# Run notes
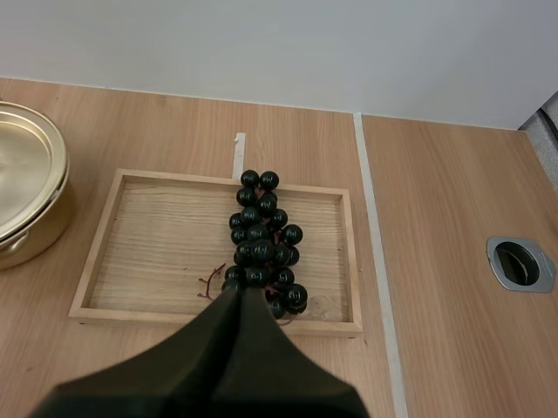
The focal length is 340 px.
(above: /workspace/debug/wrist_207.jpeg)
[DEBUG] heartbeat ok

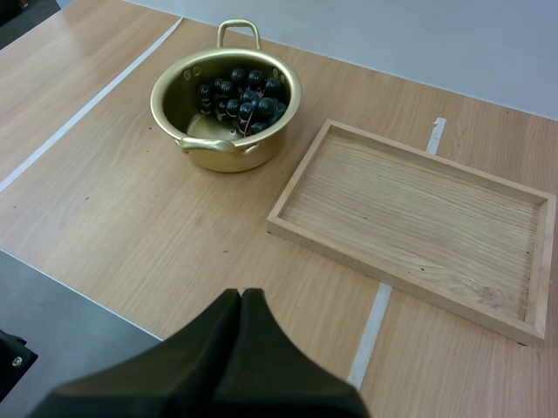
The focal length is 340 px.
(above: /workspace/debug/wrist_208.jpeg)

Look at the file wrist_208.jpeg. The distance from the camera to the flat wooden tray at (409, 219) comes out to 0.359 meters.
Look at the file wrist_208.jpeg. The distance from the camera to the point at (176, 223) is 0.370 meters.
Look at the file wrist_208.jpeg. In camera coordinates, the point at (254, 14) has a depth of 0.517 meters.
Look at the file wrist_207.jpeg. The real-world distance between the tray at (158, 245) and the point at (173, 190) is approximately 0.068 meters.
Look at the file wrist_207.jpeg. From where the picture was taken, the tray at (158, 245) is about 0.348 meters away.
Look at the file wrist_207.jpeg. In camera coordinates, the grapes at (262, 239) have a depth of 0.300 meters.
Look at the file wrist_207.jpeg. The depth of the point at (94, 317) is 0.293 meters.
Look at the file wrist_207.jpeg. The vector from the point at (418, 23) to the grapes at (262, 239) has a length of 0.301 meters.
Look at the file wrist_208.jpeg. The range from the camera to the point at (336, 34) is 0.483 meters.
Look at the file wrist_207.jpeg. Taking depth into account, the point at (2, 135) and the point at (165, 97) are 0.199 meters apart.
